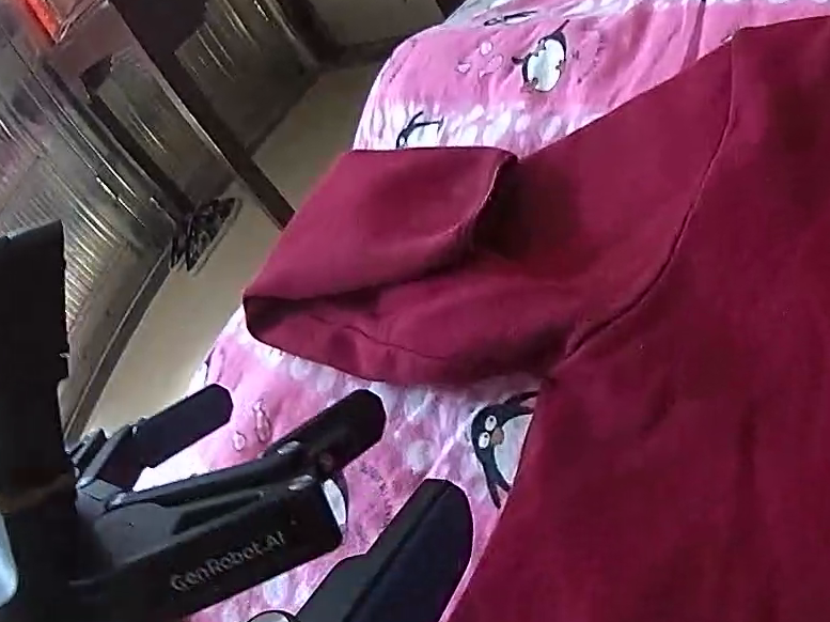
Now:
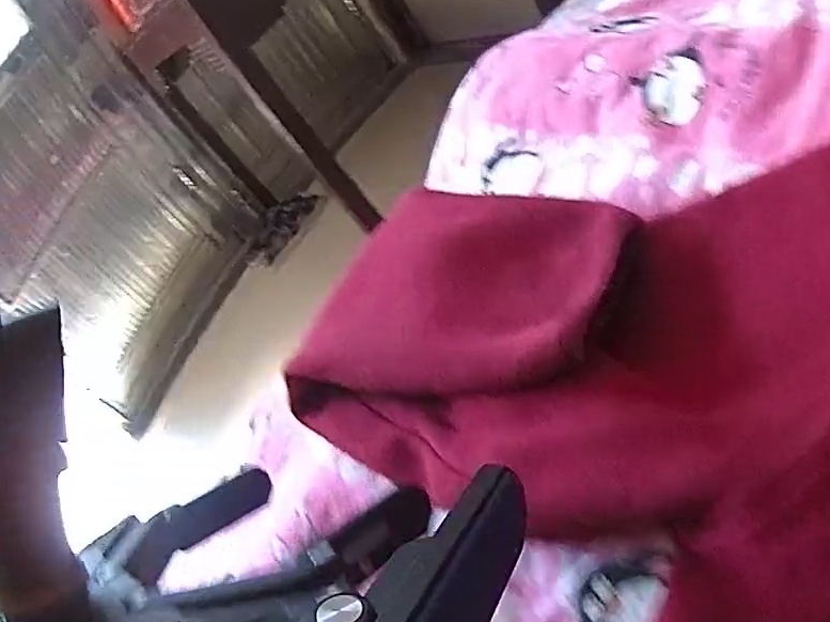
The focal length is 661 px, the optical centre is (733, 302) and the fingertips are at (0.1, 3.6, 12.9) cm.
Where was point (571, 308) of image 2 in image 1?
[466, 218]
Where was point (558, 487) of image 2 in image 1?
[456, 336]
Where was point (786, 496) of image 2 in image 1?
[616, 330]
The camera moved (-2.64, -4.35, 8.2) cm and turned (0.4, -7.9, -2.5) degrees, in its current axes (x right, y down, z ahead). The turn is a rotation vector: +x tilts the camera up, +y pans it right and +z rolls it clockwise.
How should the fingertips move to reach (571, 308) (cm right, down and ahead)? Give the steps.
Same point in image 1: (466, 218)
Lens distortion: too large to triangulate
Depth by eye ≈ 21.5 cm
Right of the camera = (x − centre x) × depth / focal length = (571 − 733) × 21.5 / 661 = -5.3 cm
Down from the camera = (y − centre y) × depth / focal length = (308 − 302) × 21.5 / 661 = 0.2 cm
Offset = (right, down, depth) − fingertips = (-5.3, 0.2, 21.5) − (0.1, 3.6, 12.9) = (-5.4, -3.4, 8.6) cm
Between the fingers? no
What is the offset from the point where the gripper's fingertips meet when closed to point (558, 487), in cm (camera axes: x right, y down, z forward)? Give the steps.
Same point in image 1: (456, 336)
Lens distortion: noticeable, but triangulation still works here
Corrected for the turn = (456, 336) rotated by (-0.4, 7.9, 2.5) degrees = (557, 329)
Shift in y = 329 − 487 = -158 px
Pixels from centre = 329 − 302 = 27 px
Depth = (focal length × move down − pixels from centre × move ahead) / shift = (661 × (-4.35) − 27 × 8.2) / (-158) = (-2875.35 − 221.4) / (-158) = -3096.75 / (-158) = 19.6 cm
Right of the camera ≈ -5.5 cm
Down from the camera ≈ 5.8 cm
Offset = (right, down, depth) − fingertips = (-5.5, 5.8, 19.6) − (0.1, 3.6, 12.9) = (-5.6, 2.2, 6.7) cm
Between the fingers? no
